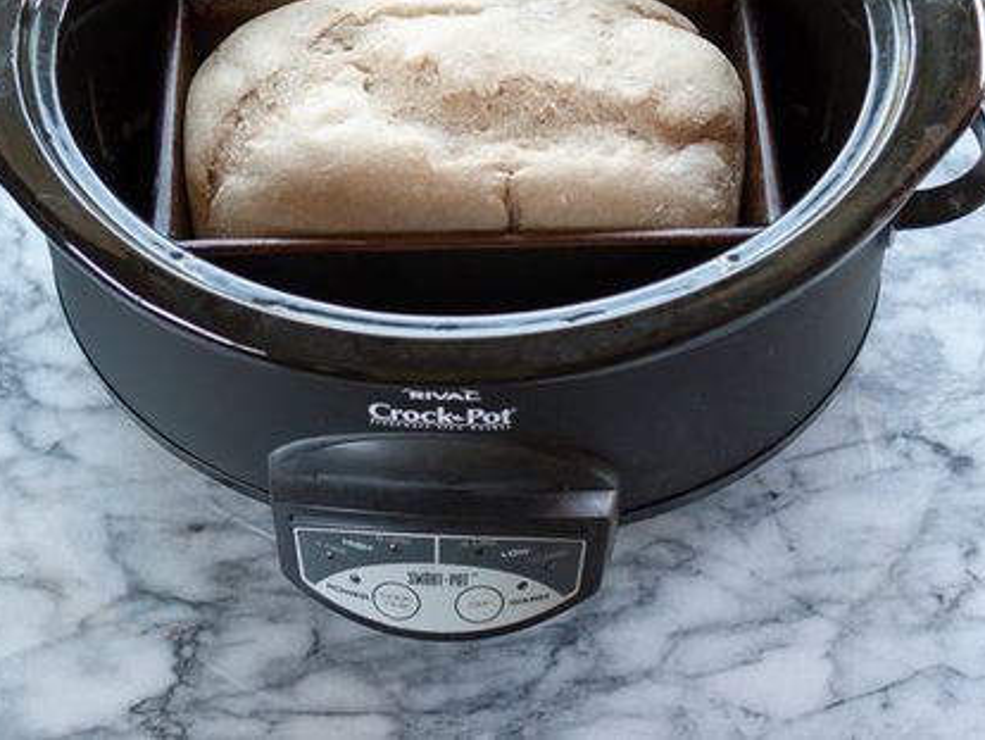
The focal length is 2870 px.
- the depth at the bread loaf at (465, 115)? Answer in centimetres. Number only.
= 113.7
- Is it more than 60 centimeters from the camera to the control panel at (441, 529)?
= Yep
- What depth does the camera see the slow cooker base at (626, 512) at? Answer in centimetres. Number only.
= 110.1
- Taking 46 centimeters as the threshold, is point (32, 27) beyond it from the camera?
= Yep
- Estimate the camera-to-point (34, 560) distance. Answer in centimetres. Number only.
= 115.3
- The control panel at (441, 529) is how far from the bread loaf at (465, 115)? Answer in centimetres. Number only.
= 18.3
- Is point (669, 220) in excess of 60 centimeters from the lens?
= Yep
